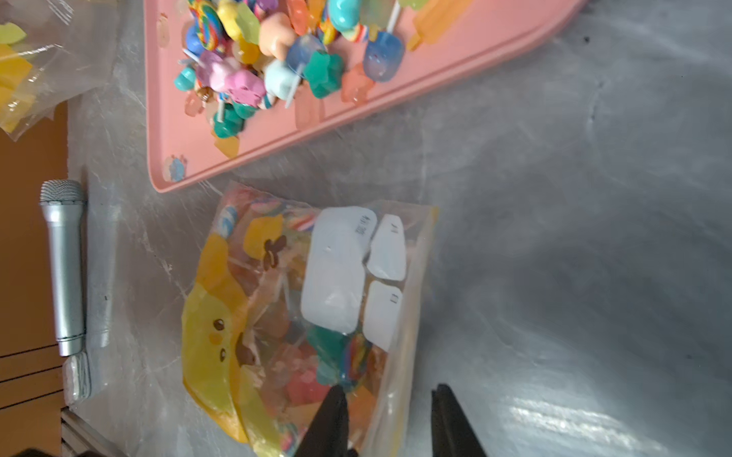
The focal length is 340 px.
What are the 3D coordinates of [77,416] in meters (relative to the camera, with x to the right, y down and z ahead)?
(-0.439, 0.268, 0.572)

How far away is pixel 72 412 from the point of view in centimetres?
58.9

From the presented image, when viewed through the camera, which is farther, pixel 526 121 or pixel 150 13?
pixel 150 13

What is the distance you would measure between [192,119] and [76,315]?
15.65 inches

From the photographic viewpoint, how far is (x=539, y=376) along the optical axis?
0.132 meters

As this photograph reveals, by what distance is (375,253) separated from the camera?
14.7 centimetres

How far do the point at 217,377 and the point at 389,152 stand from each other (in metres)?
0.162

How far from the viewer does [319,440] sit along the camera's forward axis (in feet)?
0.252

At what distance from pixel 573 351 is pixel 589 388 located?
0.012m

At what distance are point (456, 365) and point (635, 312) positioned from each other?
0.074 metres

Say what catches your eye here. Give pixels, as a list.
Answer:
- clear ziploc bag [334, 276]

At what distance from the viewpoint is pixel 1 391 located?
23.17 inches

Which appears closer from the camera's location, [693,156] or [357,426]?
[693,156]

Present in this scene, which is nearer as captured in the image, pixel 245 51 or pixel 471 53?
pixel 471 53

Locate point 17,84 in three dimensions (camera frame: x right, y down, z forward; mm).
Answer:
(-389, -152, 402)

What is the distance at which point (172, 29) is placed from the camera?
33.4 centimetres

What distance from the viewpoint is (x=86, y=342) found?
1.774ft

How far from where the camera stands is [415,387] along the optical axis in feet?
0.554
